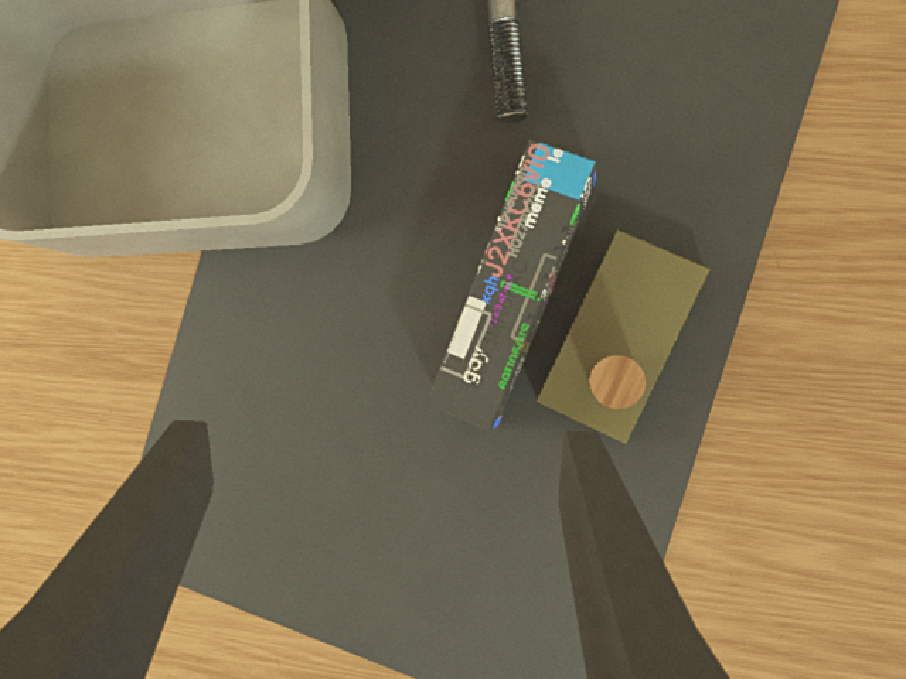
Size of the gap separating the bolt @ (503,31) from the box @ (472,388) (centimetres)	2 centimeters
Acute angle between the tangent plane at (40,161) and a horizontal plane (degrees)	90°
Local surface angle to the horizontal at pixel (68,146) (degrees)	0°
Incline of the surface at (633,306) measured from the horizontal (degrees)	0°
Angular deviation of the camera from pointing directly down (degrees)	9°
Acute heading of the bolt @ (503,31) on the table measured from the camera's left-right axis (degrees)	85°
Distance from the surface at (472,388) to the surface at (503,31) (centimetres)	18 centimeters
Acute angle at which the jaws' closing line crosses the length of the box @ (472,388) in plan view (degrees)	70°
